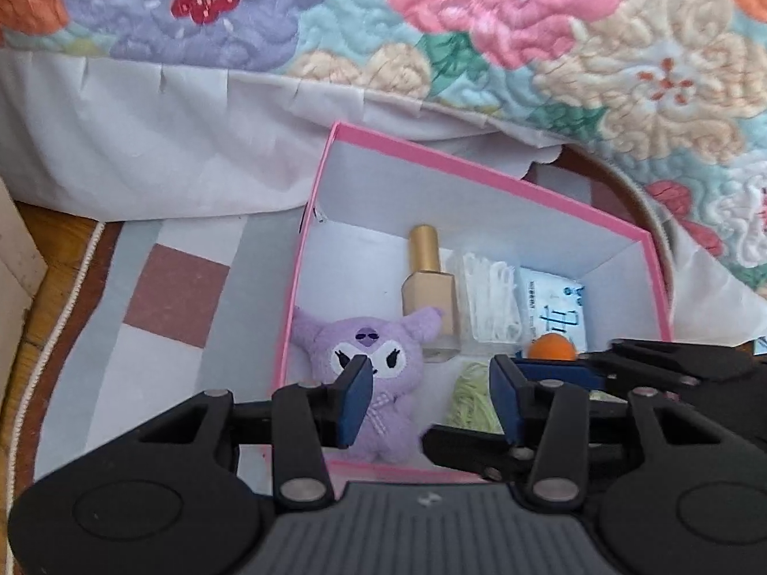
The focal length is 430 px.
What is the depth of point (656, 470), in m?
0.06
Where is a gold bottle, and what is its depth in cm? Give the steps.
Location: (427, 287)
Edge pixels: (403, 296), (455, 290)
Span in the image = √((455 − 403)² + (296 − 290)²) = 52 px
True span ≈ 4.0 cm
Depth = focal length × true span ÷ span in the image = 430 × 4.0 ÷ 52 = 33.1 cm
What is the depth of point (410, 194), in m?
0.32
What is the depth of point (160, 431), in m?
0.07
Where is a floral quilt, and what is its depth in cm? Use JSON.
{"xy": [706, 51], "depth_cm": 19.9}
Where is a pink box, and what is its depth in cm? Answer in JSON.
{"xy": [379, 185], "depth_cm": 31.2}
